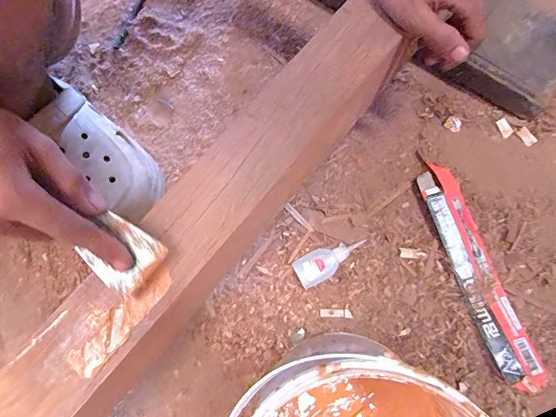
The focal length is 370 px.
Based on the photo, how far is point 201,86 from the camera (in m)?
0.516

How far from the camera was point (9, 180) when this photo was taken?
0.700 feet

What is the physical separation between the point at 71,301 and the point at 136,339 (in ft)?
0.194

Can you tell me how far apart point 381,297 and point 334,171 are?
167 mm

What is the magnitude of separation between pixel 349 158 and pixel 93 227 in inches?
13.41

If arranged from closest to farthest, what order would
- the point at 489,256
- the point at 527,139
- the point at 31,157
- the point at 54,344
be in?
the point at 31,157, the point at 54,344, the point at 489,256, the point at 527,139

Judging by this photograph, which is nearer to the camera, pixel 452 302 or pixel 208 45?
pixel 452 302

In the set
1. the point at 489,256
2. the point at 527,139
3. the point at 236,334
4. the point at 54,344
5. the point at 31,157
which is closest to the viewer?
the point at 31,157

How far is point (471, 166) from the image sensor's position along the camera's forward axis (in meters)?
0.475

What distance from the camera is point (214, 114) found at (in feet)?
1.654

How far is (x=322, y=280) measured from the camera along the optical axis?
0.422 m

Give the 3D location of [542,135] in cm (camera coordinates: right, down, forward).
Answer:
(33.8, -9.3, 48.5)

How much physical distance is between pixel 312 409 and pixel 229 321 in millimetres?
117

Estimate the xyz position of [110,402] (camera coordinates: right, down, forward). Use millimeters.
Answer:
(-184, 213, 395)

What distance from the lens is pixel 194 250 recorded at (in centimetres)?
28.8

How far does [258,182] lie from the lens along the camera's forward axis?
301 mm

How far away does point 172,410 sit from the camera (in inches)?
15.54

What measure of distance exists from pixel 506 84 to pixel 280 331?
405mm

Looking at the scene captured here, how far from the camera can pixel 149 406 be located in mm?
395

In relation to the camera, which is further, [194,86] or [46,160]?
[194,86]

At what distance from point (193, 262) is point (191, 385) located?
19.6cm

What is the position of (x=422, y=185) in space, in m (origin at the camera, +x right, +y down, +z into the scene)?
(0.173, -0.028, 0.452)
